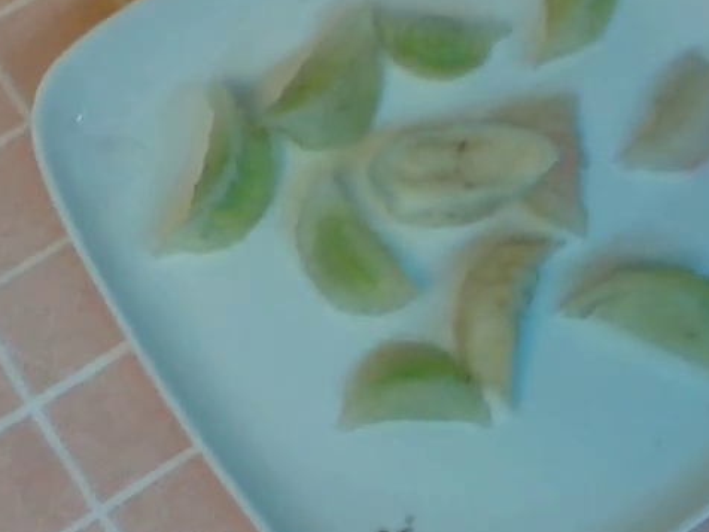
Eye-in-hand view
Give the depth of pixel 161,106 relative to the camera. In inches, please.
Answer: In this image, the depth of pixel 161,106 is roughly 17.2 inches.
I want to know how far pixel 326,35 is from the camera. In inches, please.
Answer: The z-distance from the camera to pixel 326,35 is 17.8 inches.
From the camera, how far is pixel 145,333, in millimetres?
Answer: The distance from the camera to pixel 145,333 is 411 millimetres.
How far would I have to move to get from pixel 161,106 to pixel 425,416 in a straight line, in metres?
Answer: A straight line from pixel 161,106 to pixel 425,416 would be 0.132 metres long.
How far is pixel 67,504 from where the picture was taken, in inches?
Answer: Along the camera's viewing axis, pixel 67,504 is 16.1 inches out.
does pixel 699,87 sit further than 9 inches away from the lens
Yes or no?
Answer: yes
